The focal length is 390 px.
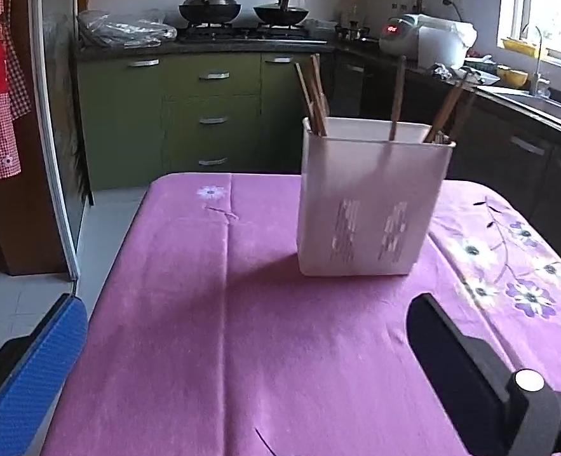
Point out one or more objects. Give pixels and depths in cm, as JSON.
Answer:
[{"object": "pink floral tablecloth", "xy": [250, 378], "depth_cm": 30.1}, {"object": "white rectangular plastic utensil holder", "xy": [371, 200], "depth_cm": 36.6}]

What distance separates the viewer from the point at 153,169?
187.7 centimetres

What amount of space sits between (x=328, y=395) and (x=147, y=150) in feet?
5.719

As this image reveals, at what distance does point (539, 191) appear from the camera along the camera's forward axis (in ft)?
2.982

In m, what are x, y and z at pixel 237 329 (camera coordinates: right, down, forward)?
(-0.038, 0.093, 0.345)

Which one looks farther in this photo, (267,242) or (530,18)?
(530,18)

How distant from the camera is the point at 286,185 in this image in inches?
23.48

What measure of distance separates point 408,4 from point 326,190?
2092 mm

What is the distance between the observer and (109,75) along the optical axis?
1539mm

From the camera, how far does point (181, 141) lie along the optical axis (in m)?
1.840

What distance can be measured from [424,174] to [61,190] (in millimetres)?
1230

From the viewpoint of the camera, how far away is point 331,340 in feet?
1.124

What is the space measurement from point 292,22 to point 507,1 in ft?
3.780

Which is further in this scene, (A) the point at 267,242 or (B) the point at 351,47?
(B) the point at 351,47

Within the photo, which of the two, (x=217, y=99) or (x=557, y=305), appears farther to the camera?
(x=217, y=99)

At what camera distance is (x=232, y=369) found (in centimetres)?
30.6

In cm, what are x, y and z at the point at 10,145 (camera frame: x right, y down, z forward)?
(-83.2, -24.1, 98.0)

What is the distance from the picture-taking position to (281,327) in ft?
1.155
